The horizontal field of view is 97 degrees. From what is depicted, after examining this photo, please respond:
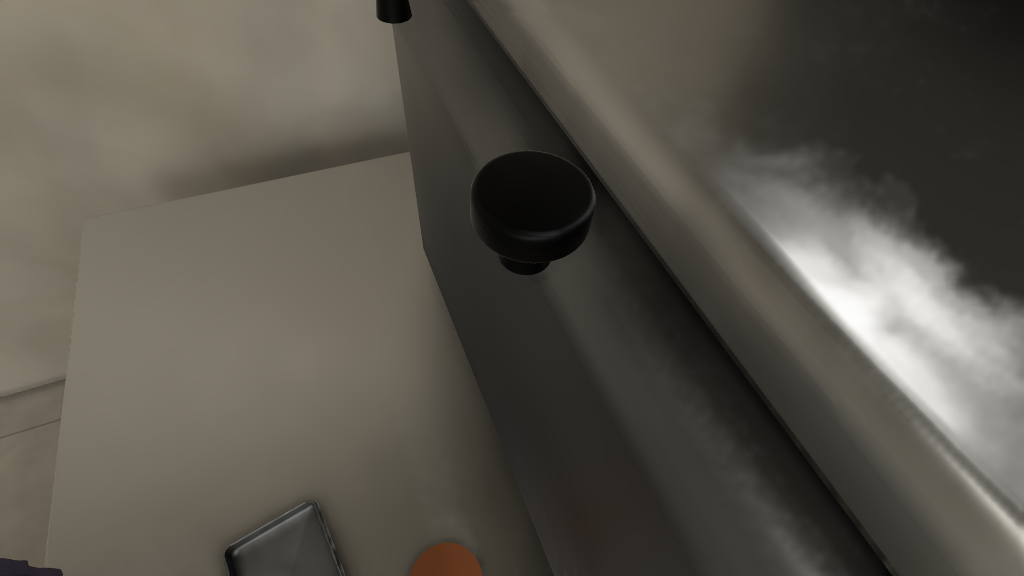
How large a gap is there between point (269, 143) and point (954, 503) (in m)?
1.358

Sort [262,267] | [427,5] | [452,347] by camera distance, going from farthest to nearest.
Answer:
1. [262,267]
2. [452,347]
3. [427,5]

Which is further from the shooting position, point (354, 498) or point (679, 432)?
point (354, 498)

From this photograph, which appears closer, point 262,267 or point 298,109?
point 262,267

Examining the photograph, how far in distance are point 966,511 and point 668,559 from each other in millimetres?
125

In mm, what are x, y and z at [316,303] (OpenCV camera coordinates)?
(-326, 26, 763)

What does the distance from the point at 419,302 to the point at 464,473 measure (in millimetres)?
290

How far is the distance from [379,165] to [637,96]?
2.634ft

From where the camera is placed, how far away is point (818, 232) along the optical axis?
0.204m

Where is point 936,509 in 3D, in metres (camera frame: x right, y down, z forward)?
(0.139, 0.073, 0.150)

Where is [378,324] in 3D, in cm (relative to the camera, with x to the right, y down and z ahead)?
(-21.9, 6.0, 74.8)

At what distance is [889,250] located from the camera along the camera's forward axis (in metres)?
0.201

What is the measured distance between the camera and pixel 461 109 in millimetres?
365

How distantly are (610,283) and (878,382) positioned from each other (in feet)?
0.415

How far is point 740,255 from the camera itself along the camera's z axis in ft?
0.662

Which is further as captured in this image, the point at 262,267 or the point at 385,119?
the point at 385,119

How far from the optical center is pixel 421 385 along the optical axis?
694 millimetres

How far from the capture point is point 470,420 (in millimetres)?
669

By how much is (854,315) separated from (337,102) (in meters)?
1.239

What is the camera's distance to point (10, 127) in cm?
93.4

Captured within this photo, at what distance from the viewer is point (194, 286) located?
76.5 cm

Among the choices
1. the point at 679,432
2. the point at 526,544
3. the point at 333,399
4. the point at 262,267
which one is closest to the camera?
the point at 679,432

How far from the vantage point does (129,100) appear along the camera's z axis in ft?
3.214
